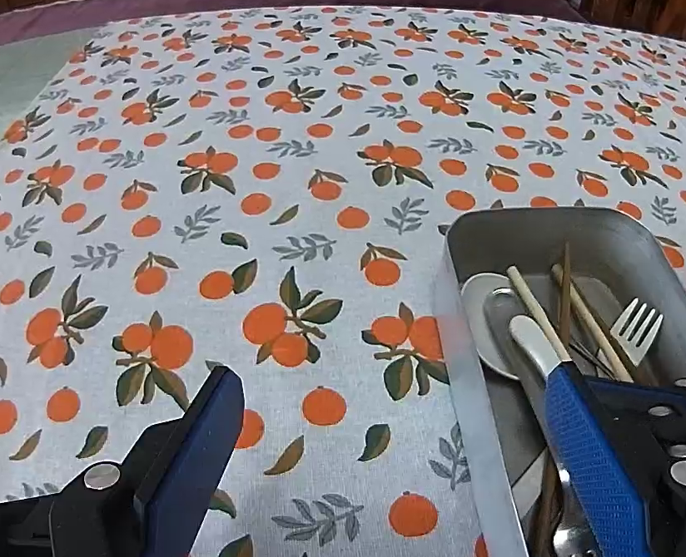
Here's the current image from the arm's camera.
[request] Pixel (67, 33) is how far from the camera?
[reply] about 23.6 in
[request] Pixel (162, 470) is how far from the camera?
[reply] about 3.2 in
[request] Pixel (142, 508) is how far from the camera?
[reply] about 2.8 in
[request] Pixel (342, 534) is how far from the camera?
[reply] about 7.9 in
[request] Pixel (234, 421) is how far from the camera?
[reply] about 4.4 in
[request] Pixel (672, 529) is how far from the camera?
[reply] about 2.4 in
